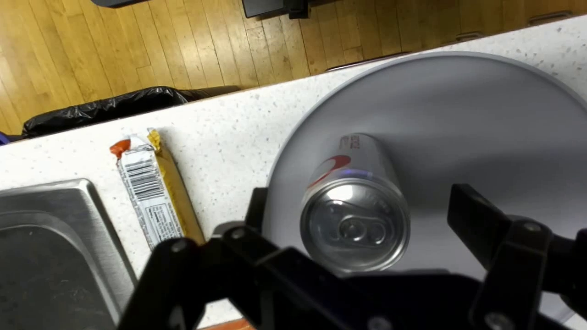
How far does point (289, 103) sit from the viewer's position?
25.9 cm

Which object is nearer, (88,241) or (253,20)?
(88,241)

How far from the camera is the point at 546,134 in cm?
23.9

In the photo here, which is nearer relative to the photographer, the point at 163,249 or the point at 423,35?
the point at 163,249

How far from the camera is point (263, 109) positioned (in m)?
0.26

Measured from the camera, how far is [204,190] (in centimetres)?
29.1

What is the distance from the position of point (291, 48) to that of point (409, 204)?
0.90 metres

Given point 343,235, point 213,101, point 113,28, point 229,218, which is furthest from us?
point 113,28

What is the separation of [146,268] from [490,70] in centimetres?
23.6

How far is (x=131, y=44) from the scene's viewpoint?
44.57 inches

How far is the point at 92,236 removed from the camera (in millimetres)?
317

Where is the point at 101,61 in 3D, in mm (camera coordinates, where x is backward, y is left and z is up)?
(-1161, 672, 360)

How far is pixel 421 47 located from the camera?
3.345ft

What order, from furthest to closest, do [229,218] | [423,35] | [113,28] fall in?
1. [113,28]
2. [423,35]
3. [229,218]

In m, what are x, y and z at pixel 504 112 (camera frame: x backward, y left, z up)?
(-0.237, -0.147, 0.038)

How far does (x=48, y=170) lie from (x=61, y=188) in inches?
0.81

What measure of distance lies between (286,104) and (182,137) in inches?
3.63

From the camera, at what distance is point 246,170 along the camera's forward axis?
0.918ft

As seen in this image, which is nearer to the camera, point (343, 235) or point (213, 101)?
point (343, 235)

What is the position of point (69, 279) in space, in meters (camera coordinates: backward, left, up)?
(-0.341, 0.230, -0.116)

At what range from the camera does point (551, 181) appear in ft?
0.81

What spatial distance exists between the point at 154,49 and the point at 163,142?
3.248 ft

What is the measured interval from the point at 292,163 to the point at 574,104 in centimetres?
20.1
